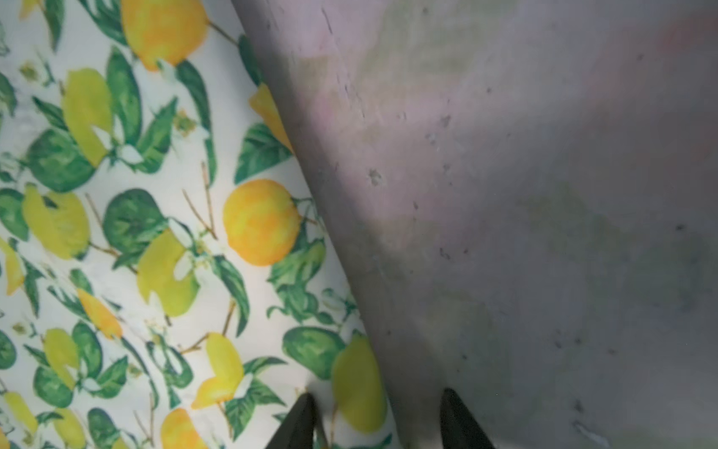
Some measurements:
Operator: Roughly how far is the surface at (339, 275) from the surface at (686, 427) in the actual scene?
(1) 56 millimeters
(2) 108 millimeters
Robot: 2
Operator: Distance of the surface at (365, 204) from the lens?
(1) 47 millimeters
(2) 183 millimeters
(3) 93 millimeters
Robot: 3
Operator: depth from camera for the surface at (686, 427)
(1) 35 millimeters
(2) 76 millimeters
(3) 52 millimeters
Robot: 2
